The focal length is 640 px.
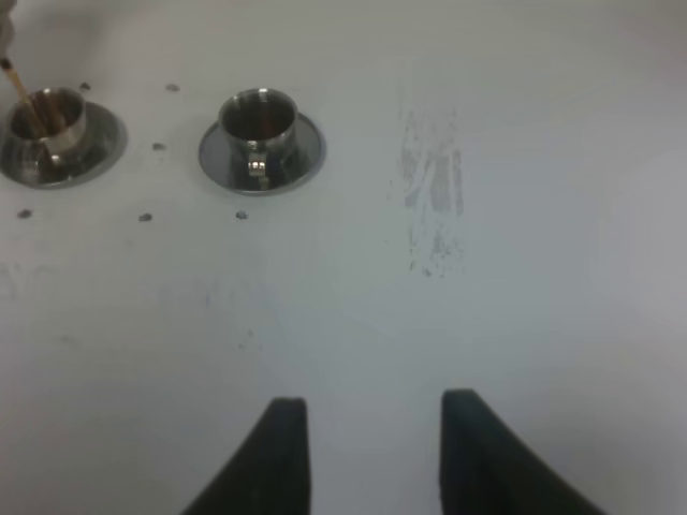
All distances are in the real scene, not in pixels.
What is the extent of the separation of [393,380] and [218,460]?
0.360 ft

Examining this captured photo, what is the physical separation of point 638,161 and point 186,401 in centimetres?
36.9

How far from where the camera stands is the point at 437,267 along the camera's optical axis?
1.432ft

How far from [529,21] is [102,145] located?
1.306 ft

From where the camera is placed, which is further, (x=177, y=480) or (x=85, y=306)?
(x=85, y=306)

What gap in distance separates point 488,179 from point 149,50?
333mm

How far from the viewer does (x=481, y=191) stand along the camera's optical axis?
478mm

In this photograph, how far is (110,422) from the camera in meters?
0.375

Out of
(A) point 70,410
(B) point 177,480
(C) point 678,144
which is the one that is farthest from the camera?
(C) point 678,144

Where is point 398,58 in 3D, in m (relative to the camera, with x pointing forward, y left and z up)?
(0.581, -0.051, 0.182)

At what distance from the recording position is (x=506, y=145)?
50.8cm

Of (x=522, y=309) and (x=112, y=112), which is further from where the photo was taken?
(x=112, y=112)

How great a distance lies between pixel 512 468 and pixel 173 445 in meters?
0.310

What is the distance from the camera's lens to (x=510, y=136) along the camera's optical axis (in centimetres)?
51.4

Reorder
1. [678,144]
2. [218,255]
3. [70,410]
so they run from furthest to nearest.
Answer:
[678,144] → [218,255] → [70,410]

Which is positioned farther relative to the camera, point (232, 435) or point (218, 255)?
point (218, 255)

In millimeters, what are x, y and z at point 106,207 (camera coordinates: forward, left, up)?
(478, 172, 40)

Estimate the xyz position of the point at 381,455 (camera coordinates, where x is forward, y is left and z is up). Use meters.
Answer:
(0.358, -0.022, -0.107)

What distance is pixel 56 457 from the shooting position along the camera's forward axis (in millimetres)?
363

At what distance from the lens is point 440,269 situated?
1.427ft

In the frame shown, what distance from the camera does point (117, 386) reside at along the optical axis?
389 millimetres

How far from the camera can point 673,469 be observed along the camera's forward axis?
0.350 meters

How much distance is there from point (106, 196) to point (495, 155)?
296mm
